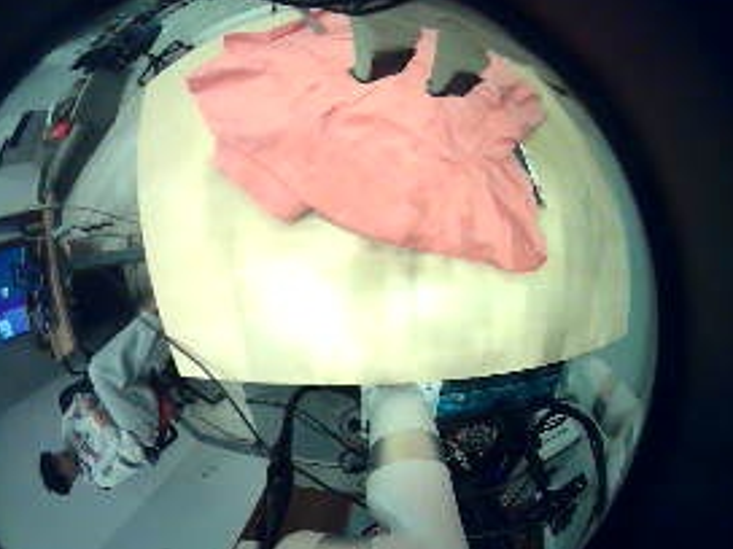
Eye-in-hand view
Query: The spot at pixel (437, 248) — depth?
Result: 24.6 cm
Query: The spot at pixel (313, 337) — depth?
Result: 25.9 cm
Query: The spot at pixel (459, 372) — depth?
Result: 27.2 cm
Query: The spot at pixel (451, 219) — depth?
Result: 24.5 cm
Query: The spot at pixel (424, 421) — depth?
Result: 21.1 cm
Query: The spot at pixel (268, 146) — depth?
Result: 22.7 cm
